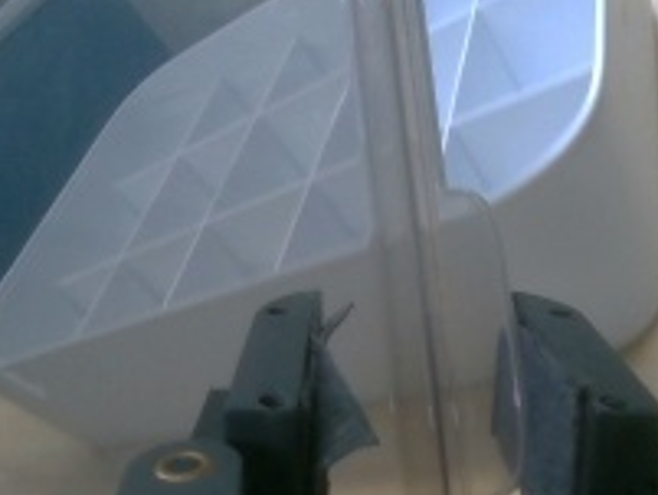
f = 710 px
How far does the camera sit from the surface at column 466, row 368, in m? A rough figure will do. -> 0.09 m
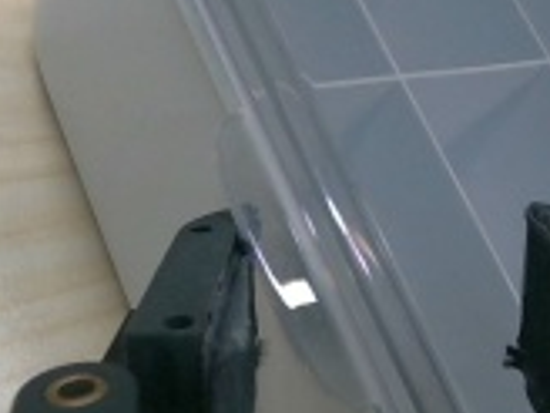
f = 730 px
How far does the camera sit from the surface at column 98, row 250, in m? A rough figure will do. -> 0.17 m
